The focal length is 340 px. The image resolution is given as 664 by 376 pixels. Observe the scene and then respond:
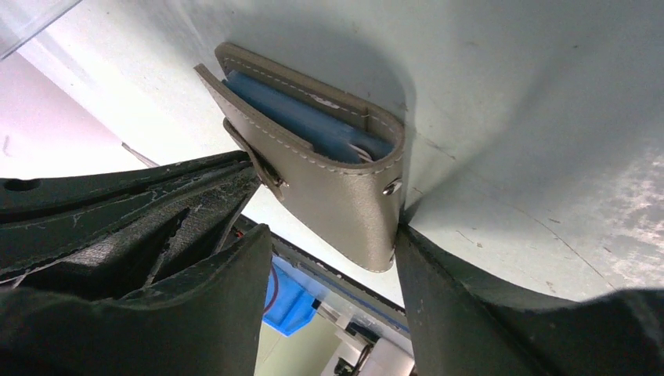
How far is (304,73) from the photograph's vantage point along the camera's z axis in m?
0.096

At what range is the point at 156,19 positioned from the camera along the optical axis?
0.124 metres

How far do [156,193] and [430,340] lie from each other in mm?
102

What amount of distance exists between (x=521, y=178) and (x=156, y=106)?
23.8 cm

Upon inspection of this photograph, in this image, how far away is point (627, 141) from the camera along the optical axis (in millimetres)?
57

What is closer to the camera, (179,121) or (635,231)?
(635,231)

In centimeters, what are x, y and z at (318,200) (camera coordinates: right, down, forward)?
(-0.6, 0.4, 11.7)

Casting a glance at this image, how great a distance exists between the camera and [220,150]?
23.0cm

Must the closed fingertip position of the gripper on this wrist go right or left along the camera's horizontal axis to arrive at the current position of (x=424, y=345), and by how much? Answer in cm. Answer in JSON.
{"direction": "right", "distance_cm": 2.8}

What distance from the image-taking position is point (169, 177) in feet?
0.416

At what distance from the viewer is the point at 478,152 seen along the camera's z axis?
81 millimetres

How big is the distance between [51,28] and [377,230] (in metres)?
0.273

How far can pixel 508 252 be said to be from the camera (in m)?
0.111

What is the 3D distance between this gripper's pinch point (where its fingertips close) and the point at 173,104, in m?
0.133

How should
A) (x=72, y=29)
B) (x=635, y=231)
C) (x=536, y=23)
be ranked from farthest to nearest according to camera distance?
(x=72, y=29) > (x=635, y=231) > (x=536, y=23)

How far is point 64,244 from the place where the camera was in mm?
98

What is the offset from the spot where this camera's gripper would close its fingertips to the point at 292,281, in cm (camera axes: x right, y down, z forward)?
(-9.9, 20.0, 64.6)

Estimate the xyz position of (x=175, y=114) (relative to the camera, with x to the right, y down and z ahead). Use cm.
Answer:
(-10.6, -5.0, 22.3)

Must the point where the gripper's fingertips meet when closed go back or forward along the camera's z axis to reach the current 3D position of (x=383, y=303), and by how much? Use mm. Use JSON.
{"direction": "forward", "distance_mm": 180}

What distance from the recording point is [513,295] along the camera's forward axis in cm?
7.0

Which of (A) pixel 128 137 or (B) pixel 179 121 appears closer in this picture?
(B) pixel 179 121

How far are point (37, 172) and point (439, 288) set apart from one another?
714mm

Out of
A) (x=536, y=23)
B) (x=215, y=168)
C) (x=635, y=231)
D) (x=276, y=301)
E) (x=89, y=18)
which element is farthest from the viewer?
(x=276, y=301)

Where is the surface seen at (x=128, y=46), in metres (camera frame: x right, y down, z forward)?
(-0.105, -0.072, 0.169)

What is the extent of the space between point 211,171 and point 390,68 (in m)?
0.085

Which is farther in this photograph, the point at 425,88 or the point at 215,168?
the point at 215,168

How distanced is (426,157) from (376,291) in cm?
24.1
